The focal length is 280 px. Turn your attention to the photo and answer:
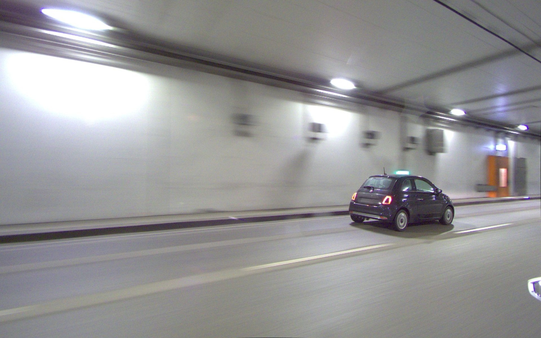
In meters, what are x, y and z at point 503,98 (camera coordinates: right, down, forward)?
(11.45, -3.46, 13.77)

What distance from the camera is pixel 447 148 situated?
638 inches

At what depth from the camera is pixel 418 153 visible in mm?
14754

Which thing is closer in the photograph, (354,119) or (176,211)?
(176,211)

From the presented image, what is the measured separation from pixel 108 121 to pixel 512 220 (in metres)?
12.5

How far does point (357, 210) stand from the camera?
6952mm

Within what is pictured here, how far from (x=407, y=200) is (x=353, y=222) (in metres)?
1.65

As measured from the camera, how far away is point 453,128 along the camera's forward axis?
16.5 metres

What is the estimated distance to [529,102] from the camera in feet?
47.1

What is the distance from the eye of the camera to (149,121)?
314 inches

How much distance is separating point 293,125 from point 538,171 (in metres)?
25.5

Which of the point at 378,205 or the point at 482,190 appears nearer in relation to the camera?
the point at 378,205

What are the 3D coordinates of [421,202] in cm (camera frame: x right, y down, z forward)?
(428, 86, 795)

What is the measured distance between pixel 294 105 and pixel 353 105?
325cm

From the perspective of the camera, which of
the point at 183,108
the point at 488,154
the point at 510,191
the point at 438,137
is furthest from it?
the point at 510,191

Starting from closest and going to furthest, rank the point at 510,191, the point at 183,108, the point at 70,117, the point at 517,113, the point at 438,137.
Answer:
the point at 70,117 → the point at 183,108 → the point at 438,137 → the point at 517,113 → the point at 510,191

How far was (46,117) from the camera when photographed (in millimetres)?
6826

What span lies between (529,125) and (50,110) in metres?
28.7

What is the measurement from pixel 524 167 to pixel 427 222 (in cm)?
2101

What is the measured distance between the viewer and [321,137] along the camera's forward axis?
11.3 meters

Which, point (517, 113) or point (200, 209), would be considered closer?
point (200, 209)

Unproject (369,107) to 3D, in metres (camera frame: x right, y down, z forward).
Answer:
(4.47, -2.81, 12.76)

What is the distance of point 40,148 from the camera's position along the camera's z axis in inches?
266
